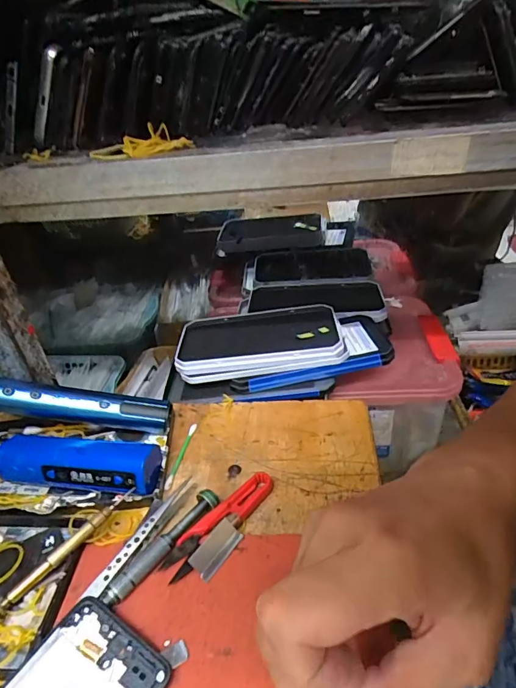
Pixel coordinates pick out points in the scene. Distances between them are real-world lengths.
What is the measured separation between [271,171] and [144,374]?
1.253ft

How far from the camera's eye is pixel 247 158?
0.301 m

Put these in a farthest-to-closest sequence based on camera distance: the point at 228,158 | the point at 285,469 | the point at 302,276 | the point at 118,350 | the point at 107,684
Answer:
the point at 118,350, the point at 302,276, the point at 285,469, the point at 228,158, the point at 107,684

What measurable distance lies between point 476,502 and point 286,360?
0.854 feet

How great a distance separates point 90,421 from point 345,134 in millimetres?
310

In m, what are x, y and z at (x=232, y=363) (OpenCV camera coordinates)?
(-0.026, 0.019, 0.444)

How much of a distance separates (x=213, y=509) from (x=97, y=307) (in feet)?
1.893

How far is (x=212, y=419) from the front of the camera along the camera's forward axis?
41.6cm

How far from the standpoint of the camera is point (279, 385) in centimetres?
44.8

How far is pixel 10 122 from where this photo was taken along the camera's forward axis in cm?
35.5

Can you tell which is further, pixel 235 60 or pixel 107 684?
pixel 235 60

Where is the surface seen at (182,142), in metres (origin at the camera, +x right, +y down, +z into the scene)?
(-0.056, -0.148, 0.323)

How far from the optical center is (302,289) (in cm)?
60.6

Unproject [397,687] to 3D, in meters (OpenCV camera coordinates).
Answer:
(0.053, 0.130, 0.166)

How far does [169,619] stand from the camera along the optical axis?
270 mm

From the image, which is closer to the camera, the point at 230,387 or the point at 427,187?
the point at 427,187

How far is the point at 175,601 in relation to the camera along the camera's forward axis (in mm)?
279

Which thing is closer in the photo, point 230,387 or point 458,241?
point 230,387

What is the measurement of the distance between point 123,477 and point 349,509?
0.204m

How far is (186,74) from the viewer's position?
0.325 meters

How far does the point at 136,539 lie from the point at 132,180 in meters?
0.253

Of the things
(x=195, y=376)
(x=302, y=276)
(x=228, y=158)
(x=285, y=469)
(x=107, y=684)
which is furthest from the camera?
(x=302, y=276)

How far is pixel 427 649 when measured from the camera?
17.1 centimetres
